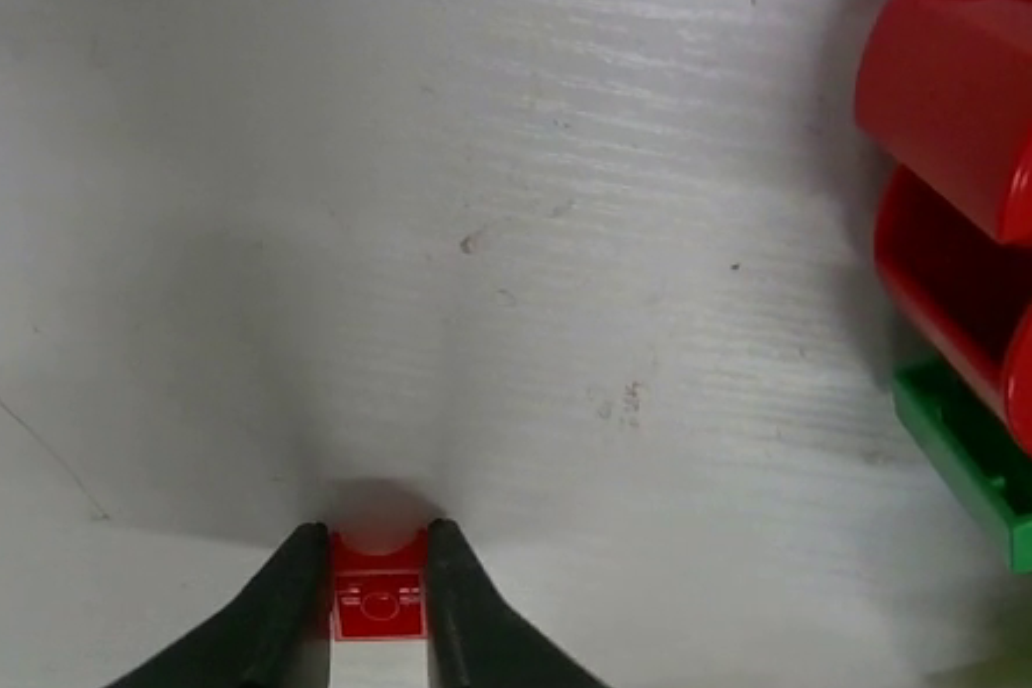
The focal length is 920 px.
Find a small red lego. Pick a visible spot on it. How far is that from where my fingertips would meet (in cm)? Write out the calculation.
Where the fingertips would meet: pixel (381, 541), depth ≈ 14.9 cm
Small red lego: pixel (375, 584), depth ≈ 15.0 cm
Forward = object depth − fingertip depth = 15.0 − 14.9 = 0.1 cm
Right of the fingertips ≈ -0.1 cm
Down from the fingertips ≈ 0.7 cm
Total distance = √(forward² + right² + down²) = √(0.1² + (-0.1)² + 0.7²) = 0.7 cm
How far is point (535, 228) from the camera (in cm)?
12.5
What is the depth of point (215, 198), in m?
0.123
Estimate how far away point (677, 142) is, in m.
0.118
